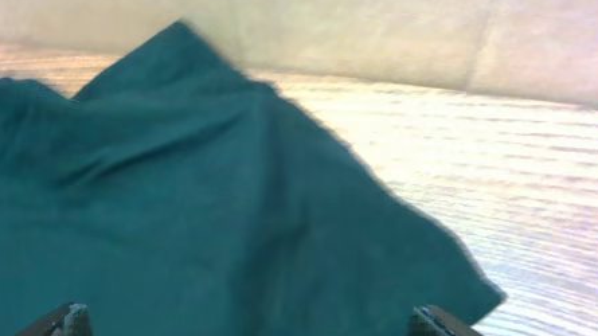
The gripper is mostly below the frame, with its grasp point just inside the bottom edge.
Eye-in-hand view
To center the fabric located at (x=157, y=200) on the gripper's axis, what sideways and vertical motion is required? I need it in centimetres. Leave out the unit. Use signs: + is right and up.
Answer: (-5.3, -5.2)
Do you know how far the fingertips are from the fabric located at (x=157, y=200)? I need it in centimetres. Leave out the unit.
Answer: 16.9
